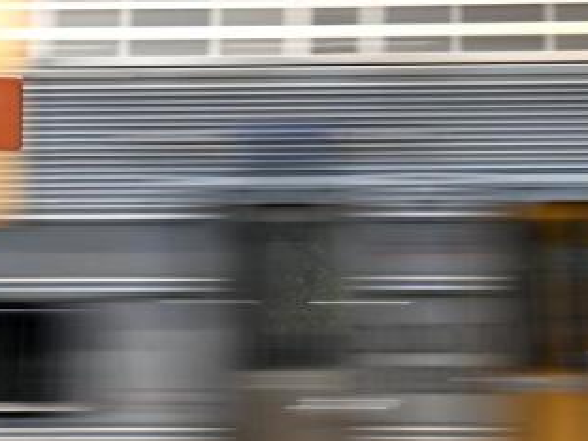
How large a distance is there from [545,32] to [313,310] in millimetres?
1716

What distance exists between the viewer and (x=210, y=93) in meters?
11.0

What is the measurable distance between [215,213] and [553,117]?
1629 mm

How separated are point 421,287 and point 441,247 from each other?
210mm

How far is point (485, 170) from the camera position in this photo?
10.8 metres

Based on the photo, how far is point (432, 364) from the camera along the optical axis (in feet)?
35.2

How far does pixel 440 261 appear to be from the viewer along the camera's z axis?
35.4 feet

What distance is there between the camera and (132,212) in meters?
10.9

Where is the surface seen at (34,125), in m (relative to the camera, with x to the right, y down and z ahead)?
(-1.23, -0.45, 10.99)

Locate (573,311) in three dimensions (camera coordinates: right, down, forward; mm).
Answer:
(1288, 423, 10789)

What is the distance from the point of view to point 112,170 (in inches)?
430

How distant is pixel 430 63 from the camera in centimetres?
1099

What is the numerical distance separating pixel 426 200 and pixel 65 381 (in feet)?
6.19

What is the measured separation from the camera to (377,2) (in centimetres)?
1120

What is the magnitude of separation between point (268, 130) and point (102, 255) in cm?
97

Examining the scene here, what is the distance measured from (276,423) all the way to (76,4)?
2259 mm

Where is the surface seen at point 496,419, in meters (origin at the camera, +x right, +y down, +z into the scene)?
(0.93, 0.92, 10.73)

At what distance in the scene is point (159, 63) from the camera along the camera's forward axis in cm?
1101
